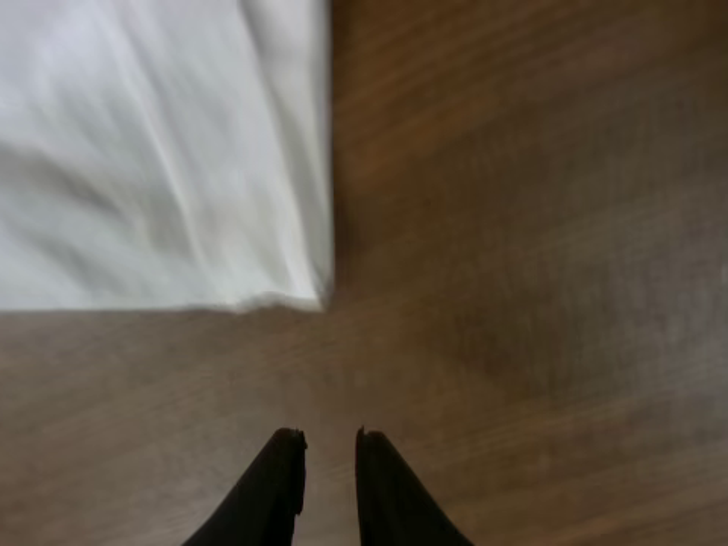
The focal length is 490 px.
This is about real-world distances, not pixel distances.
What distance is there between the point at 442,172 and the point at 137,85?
7.6 centimetres

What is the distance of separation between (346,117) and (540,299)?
6.7cm

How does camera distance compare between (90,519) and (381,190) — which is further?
(90,519)

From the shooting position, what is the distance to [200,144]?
0.385ft

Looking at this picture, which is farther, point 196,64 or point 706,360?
point 706,360

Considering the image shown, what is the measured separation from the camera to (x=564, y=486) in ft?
0.481

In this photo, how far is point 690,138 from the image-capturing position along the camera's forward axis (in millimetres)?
118

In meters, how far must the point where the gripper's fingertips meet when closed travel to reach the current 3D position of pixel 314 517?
0.070

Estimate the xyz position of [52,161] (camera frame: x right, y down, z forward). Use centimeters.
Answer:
(-7.9, -2.8, 11.8)

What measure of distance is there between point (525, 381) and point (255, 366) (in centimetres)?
7.4

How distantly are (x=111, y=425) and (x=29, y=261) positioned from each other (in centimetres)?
5.3

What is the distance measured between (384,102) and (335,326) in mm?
58

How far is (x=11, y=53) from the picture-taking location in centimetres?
11.1

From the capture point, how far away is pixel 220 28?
0.360 feet

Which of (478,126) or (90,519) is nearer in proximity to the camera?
(478,126)

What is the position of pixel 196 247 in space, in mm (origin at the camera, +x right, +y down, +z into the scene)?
(-44, -7, 125)

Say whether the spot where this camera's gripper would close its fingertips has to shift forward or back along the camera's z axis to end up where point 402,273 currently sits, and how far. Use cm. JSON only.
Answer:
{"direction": "forward", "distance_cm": 3.3}

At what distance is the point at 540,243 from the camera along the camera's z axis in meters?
0.125

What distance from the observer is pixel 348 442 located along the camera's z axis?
0.142 m

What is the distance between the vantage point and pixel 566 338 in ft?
0.436

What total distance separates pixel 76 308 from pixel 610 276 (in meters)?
0.141

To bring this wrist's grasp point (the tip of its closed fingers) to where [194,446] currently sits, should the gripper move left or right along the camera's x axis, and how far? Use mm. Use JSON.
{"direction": "left", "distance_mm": 43}

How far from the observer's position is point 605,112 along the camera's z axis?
0.382 feet

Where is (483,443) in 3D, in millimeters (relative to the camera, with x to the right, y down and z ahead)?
(34, 49, 142)

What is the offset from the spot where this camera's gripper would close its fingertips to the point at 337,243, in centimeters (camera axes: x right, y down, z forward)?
(0.0, -4.2, 3.0)
